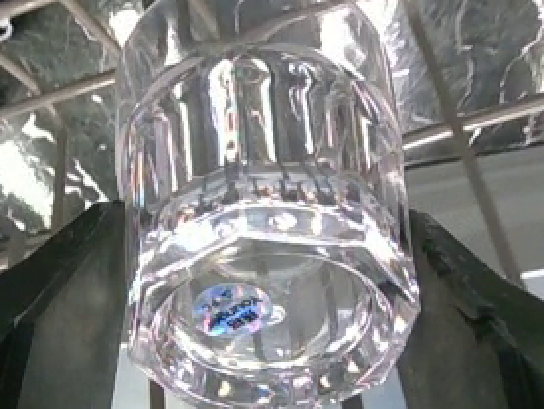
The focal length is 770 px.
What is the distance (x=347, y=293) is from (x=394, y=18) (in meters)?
0.203

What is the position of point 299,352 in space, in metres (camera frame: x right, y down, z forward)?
(0.005, 0.024, 0.131)

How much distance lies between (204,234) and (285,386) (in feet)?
0.104

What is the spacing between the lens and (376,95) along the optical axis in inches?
5.72

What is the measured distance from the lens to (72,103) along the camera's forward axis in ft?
0.986

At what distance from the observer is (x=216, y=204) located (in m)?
0.122

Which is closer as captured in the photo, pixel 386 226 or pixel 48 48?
pixel 386 226

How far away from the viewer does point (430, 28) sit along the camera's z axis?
0.946 ft

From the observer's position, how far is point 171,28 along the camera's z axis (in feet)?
0.486

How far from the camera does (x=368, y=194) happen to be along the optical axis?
5.09 inches

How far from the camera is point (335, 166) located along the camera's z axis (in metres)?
0.129

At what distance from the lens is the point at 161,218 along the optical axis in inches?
5.02

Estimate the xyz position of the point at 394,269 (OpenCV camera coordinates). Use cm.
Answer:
(1.9, 1.0, 12.1)

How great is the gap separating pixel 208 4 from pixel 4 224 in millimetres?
248

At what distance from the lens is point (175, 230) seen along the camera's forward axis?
12.3 centimetres

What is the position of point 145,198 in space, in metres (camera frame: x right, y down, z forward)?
(-0.022, -0.001, 0.133)

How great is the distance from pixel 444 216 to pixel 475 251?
3.2 cm

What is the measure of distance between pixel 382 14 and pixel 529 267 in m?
0.230

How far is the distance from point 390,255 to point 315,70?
3.7cm
